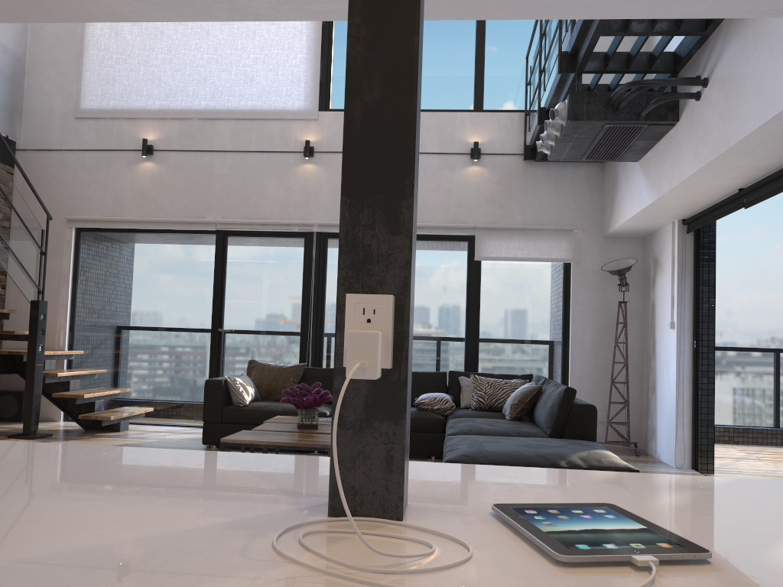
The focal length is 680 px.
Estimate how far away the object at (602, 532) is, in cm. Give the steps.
Endpoints: (493, 506), (710, 556)
Actual span ≈ 28.1 cm
Apparent span = √((710 - 493)² + (556 - 506)²) = 223 px
Depth = focal length × actual span / apparent span = 680 × 28.1 / 223 = 85.7 cm
